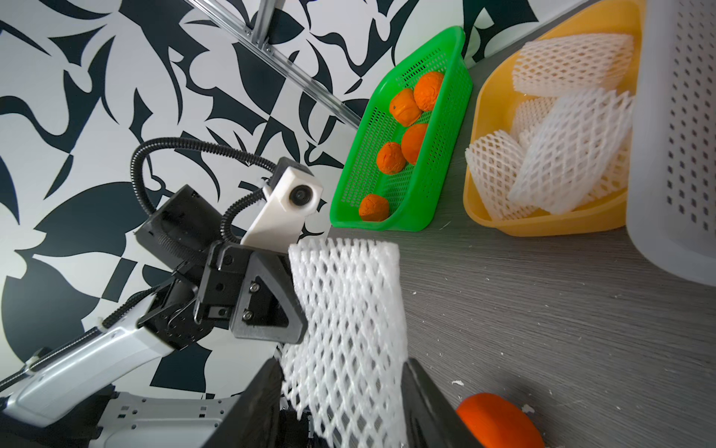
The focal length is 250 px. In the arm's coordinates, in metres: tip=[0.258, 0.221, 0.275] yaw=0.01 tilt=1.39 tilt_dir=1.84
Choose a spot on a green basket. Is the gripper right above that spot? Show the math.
Green basket: pixel (411, 189)
Where the gripper would land: (611, 441)
Error right in the picture ≈ -0.043 m
Error up in the picture ≈ 0.266 m
Picture right, in the arm's axes = (cos(yaw), sin(yaw)) = (cos(0.01), sin(0.01)) = (1.000, 0.010)
Picture up, in the arm's axes = (-sin(yaw), cos(yaw)) = (-0.010, 1.000)
Move = error right × picture right + error up × picture up = -0.043 × (1.000, 0.010) + 0.266 × (-0.010, 1.000) = (-0.046, 0.266) m
Goal = tip + move = (0.258, 0.221) + (-0.046, 0.266) = (0.212, 0.487) m
Length of the move = √((-0.046)² + 0.266²) = 0.270 m
Lined up (within 0.02 m)? 0.270 ≥ 0.02, so no
